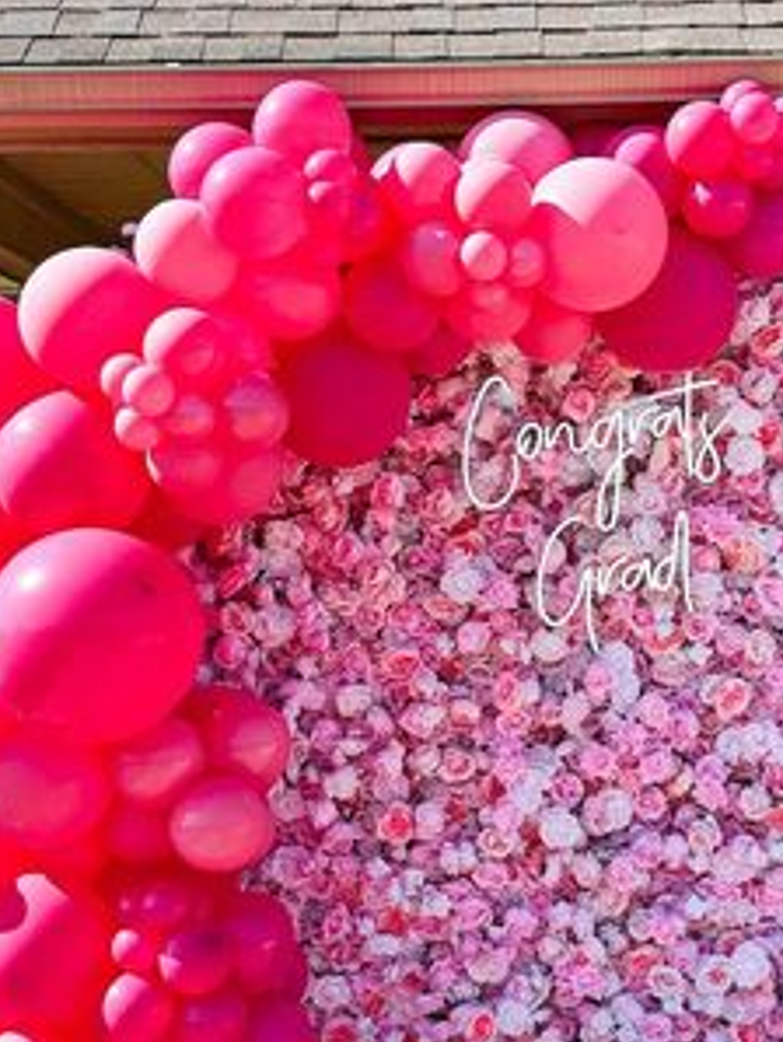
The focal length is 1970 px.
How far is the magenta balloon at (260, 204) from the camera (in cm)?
429.3
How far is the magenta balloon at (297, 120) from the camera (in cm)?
447.3
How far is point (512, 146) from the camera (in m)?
4.613
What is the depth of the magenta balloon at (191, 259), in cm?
433.6
